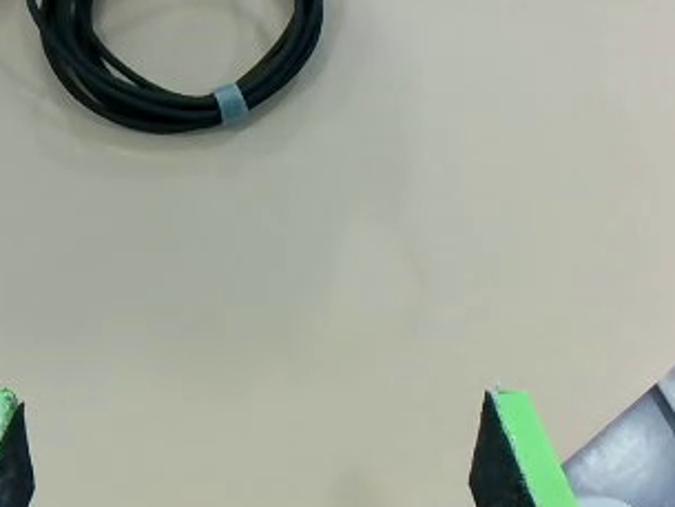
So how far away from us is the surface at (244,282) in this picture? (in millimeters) 339
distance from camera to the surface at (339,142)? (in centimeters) 36.2
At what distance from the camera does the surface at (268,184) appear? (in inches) 13.8
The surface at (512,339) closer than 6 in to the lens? No.
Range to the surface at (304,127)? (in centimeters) 36.1
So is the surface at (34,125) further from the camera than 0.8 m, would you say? No.
